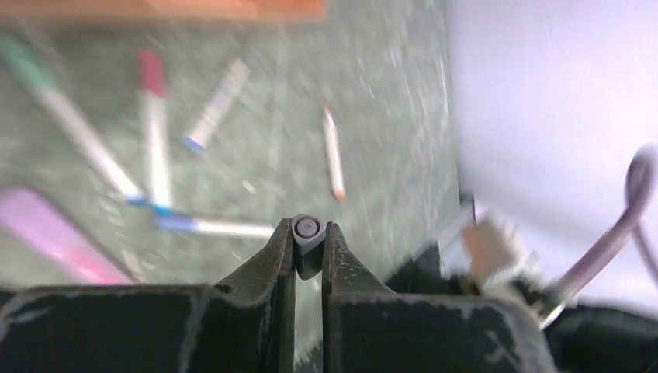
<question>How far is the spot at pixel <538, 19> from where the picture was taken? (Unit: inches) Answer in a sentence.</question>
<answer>In this image, the depth of the spot at pixel <538, 19> is roughly 22.0 in.</answer>
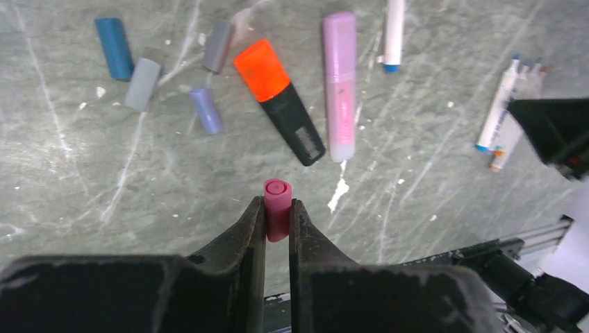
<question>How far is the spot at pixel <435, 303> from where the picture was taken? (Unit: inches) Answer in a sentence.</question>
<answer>In this image, the depth of the spot at pixel <435, 303> is roughly 1.2 in.</answer>
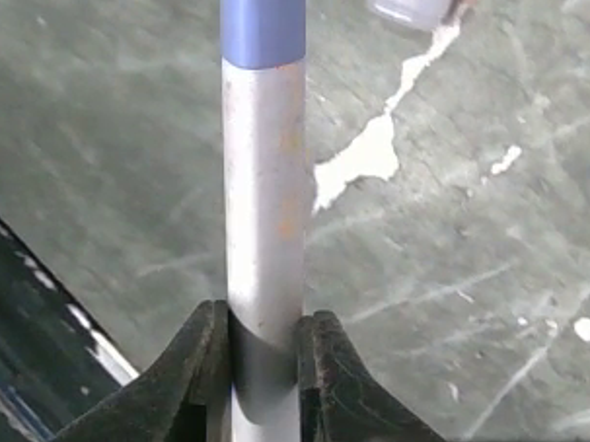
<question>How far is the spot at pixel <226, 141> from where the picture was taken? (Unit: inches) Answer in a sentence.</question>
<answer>In this image, the depth of the spot at pixel <226, 141> is roughly 5.0 in.</answer>
